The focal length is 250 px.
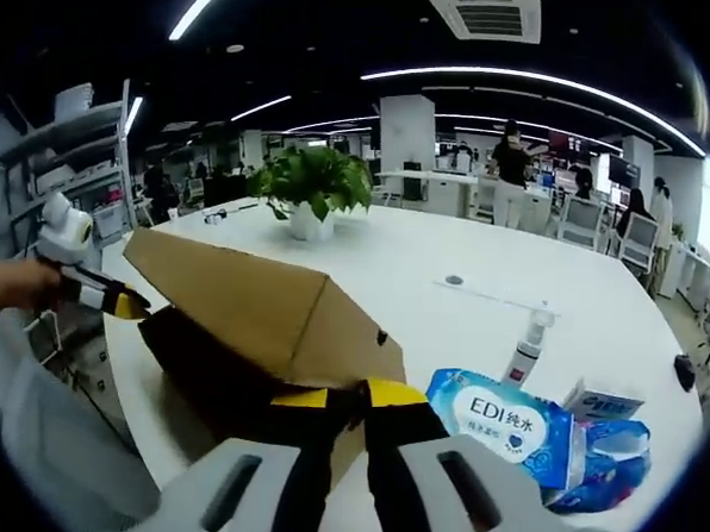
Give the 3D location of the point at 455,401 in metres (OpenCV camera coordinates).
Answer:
(0.097, 0.129, 0.200)

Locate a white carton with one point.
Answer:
(603, 400)

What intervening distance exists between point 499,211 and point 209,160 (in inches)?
248.93

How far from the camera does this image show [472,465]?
4.3 cm

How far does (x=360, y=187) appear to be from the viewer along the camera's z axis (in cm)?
69.2

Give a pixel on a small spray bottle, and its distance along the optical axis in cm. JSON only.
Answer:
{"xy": [525, 348], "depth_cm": 19.9}

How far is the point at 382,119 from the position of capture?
5.085 m

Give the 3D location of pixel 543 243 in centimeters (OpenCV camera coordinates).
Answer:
(69.5, -8.5, 73.1)

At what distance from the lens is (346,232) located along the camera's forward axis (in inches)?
32.44

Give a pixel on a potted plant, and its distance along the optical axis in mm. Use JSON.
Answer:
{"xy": [311, 183], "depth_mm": 638}

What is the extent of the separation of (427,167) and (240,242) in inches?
207.18

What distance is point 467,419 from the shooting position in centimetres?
18.0

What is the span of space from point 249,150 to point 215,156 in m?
0.932

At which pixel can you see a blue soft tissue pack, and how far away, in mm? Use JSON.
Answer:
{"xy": [509, 419], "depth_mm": 172}

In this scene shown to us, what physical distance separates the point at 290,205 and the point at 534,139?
6.480 m

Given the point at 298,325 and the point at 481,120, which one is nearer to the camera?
the point at 298,325

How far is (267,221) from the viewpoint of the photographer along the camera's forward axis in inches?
39.66

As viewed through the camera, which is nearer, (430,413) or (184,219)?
(430,413)

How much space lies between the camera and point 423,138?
16.427 feet

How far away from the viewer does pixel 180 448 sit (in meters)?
0.169

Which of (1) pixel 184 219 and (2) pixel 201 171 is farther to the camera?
(2) pixel 201 171
